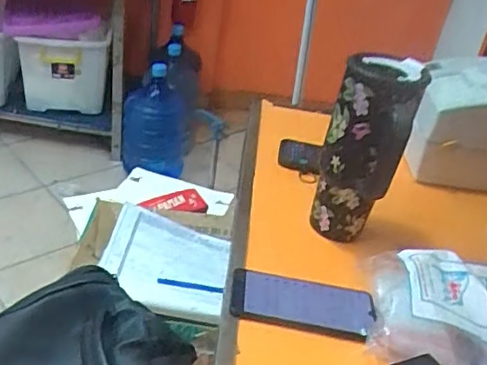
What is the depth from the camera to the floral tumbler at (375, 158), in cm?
76.0
